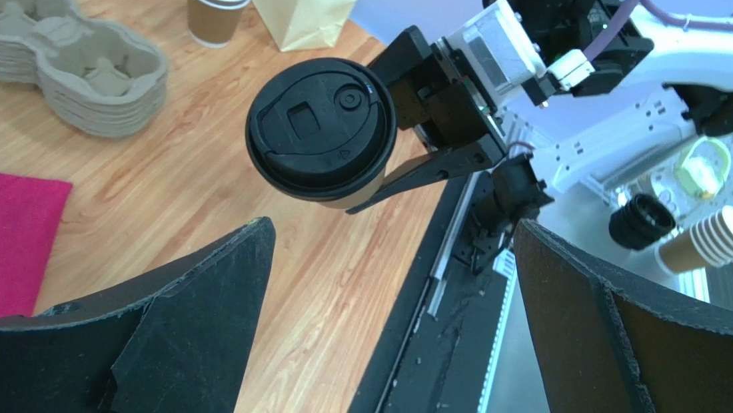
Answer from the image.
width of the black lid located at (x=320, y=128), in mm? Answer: 86 millimetres.
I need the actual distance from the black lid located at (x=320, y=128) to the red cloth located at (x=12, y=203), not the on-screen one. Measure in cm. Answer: 38.7 centimetres.
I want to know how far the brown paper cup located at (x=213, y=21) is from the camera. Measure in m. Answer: 0.607 metres.
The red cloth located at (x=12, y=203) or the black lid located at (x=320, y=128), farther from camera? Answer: The red cloth.
